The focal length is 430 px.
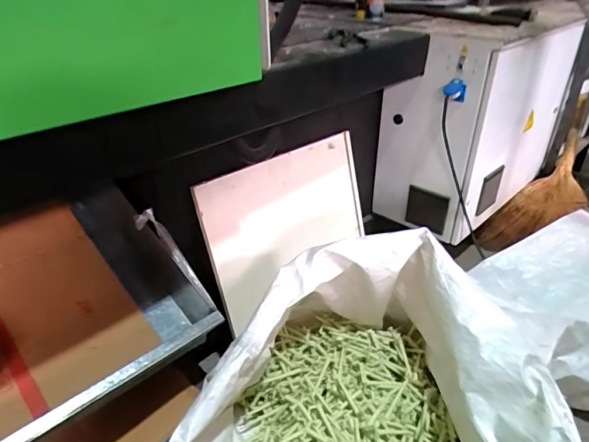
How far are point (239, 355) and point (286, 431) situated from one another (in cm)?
22.7

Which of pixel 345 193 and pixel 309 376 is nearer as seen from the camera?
pixel 309 376

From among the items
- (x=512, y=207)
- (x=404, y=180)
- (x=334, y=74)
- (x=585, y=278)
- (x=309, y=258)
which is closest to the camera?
(x=309, y=258)

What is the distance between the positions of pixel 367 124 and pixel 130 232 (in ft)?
2.55

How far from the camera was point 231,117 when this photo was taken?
79.9cm

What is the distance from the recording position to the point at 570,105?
1.66 meters

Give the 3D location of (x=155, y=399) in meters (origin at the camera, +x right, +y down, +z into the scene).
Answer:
(-0.324, 0.415, 0.986)

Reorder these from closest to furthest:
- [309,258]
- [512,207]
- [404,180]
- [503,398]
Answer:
[503,398] → [309,258] → [404,180] → [512,207]

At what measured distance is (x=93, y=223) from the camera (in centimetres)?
110.9

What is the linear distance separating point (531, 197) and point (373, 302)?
109.9cm

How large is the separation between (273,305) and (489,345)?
1.234ft

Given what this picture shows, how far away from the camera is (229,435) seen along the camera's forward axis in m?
0.82

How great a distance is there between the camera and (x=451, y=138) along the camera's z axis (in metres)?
1.27

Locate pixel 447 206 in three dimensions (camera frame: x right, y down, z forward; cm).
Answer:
(49.1, -4.8, 136.9)

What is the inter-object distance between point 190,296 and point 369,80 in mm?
683

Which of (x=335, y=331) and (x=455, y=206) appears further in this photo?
(x=455, y=206)

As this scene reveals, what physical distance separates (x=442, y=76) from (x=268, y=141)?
58.7 cm

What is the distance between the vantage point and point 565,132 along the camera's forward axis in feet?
5.60

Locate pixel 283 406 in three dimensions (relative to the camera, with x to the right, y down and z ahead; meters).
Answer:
(-0.022, 0.383, 0.876)

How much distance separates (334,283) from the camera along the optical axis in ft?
2.88

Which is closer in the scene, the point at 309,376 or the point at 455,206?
the point at 309,376

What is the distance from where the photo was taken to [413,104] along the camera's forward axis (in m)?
1.33

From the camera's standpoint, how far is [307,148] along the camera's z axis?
1192 mm
